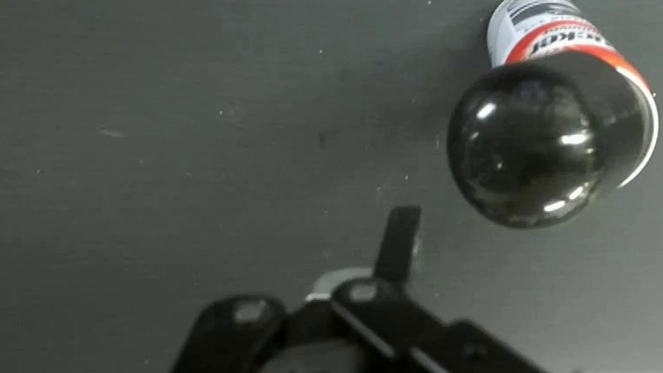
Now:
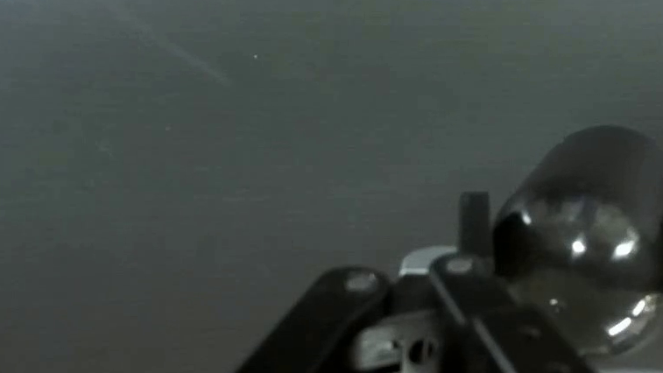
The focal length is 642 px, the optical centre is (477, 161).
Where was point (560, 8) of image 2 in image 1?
out of view
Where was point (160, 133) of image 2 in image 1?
out of view
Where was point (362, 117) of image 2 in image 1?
out of view
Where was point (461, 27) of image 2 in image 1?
out of view
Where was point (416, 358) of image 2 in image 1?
on the gripper
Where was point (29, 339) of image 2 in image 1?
out of view
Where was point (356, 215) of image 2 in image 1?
out of view
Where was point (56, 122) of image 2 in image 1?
out of view
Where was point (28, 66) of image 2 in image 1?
out of view
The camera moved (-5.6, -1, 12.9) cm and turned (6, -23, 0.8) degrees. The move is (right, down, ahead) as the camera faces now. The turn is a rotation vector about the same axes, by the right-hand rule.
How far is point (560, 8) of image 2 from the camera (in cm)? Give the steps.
Match in image 1: out of view, so can't triangulate
Depth ≈ 24.5 cm
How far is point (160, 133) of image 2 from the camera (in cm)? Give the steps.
Match in image 1: out of view, so can't triangulate
Depth ≈ 33.2 cm
